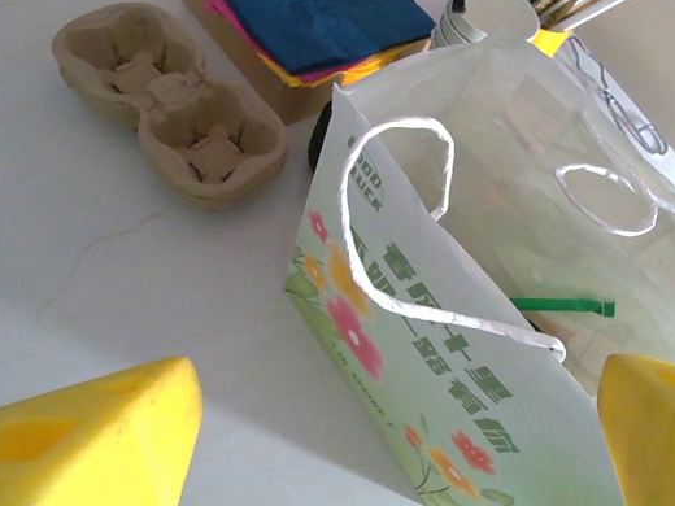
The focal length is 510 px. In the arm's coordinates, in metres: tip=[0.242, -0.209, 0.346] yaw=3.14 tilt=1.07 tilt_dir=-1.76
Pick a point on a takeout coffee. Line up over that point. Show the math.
Takeout coffee: at (493, 9)
Going straight down, the gripper lands at: (251, 495)
Gap right in the image ≈ 0.149 m
Gap up in the image ≈ 0.378 m
Image right, in the arm's axes = (cos(yaw), sin(yaw)) = (cos(3.14), sin(3.14)) = (-1.000, 0.002)
Image up, in the arm's axes = (-sin(yaw), cos(yaw)) = (-0.002, -1.000)
Move = gap right × image right + gap up × image up = 0.149 × (-1.000, 0.002) + 0.378 × (-0.002, -1.000) = (-0.150, -0.378) m
Goal = tip + move = (0.242, -0.209) + (-0.150, -0.378) = (0.092, -0.587) m
Length of the move = √((-0.150)² + (-0.378)²) = 0.407 m
Lined up before moving (within 0.02 m)? 0.407 ≥ 0.02, so no
